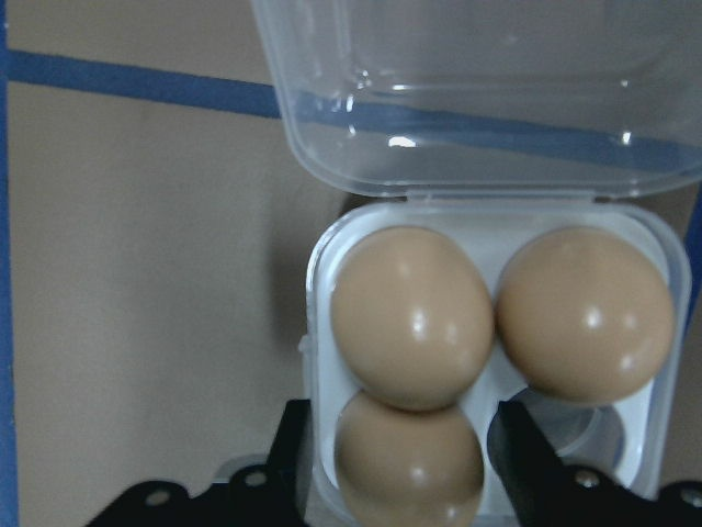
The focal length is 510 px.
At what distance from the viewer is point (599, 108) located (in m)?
0.16

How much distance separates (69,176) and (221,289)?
66 mm

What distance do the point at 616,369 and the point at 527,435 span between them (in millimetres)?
27

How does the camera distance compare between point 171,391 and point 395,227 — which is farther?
point 171,391

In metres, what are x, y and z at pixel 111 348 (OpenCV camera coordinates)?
(-0.092, 0.032, 0.191)

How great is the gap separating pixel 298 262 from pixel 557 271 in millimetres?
87

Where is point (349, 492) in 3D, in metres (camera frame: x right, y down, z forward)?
(-0.002, 0.061, 0.137)

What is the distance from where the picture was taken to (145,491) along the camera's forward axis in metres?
0.10

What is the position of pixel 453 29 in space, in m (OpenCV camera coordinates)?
(0.030, -0.073, 0.157)

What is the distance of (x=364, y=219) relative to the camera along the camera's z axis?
148 millimetres

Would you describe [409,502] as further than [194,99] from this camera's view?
No

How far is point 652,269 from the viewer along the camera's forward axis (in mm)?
128

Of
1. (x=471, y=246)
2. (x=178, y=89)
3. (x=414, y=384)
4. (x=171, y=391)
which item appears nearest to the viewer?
(x=414, y=384)

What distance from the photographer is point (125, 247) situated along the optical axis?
18.2 cm

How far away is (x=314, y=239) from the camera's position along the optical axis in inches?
6.94

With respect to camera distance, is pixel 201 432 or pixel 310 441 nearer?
pixel 310 441

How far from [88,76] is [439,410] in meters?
0.15

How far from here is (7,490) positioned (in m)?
0.21

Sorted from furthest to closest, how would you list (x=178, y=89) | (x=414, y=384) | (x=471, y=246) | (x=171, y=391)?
(x=171, y=391), (x=178, y=89), (x=471, y=246), (x=414, y=384)

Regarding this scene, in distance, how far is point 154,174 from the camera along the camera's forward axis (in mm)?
175

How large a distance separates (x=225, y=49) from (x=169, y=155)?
40mm

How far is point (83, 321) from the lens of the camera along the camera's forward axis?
19.0 cm

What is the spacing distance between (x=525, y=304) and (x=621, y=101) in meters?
0.08
